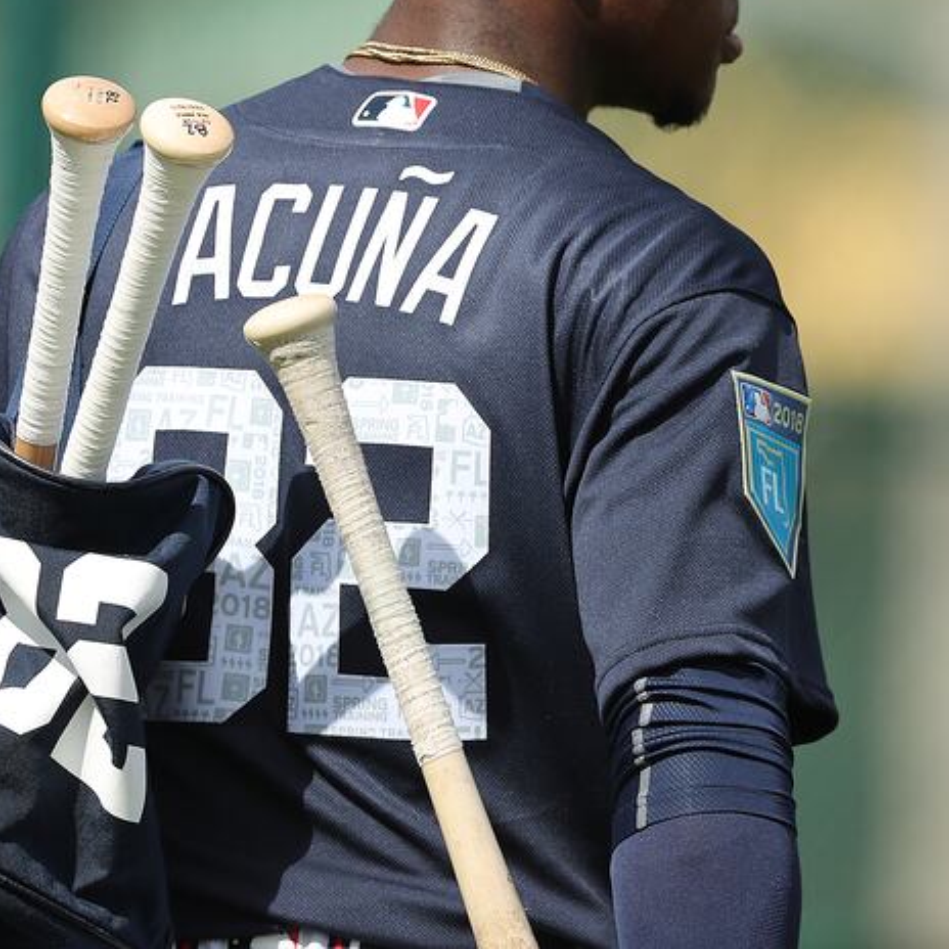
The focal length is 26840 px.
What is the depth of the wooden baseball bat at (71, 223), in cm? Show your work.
Endpoints: (101, 77), (14, 450)
True size ≈ 21.9 cm
Apparent size = √((101 − 14)² + (450 − 77)²) = 383 px
Distance = focal length × true size ÷ apparent size = 26840 × 21.9 ÷ 383 = 1534.7 cm
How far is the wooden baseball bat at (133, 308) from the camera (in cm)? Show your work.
Endpoints: (188, 100), (99, 480)
True size ≈ 22.4 cm
Apparent size = √((188 − 99)² + (480 − 100)²) = 390 px
Distance = focal length × true size ÷ apparent size = 26840 × 22.4 ÷ 390 = 1541.6 cm
